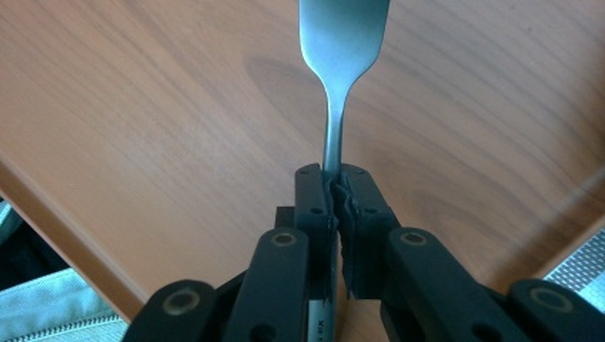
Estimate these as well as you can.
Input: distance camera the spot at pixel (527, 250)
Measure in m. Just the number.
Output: 0.127
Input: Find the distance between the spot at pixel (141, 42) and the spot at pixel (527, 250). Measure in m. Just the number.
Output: 0.206
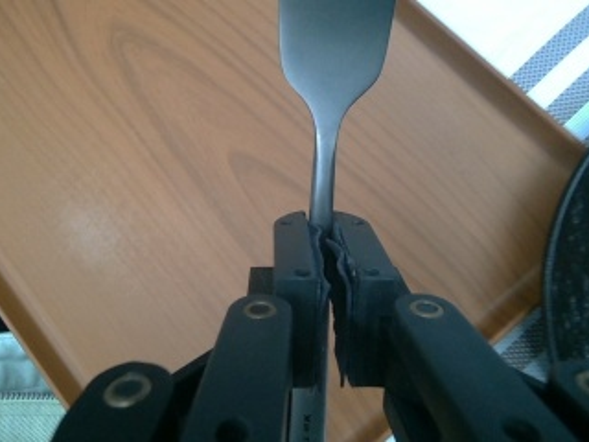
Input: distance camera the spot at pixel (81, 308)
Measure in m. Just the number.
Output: 0.215
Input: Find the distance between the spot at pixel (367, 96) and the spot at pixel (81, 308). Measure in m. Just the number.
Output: 0.191
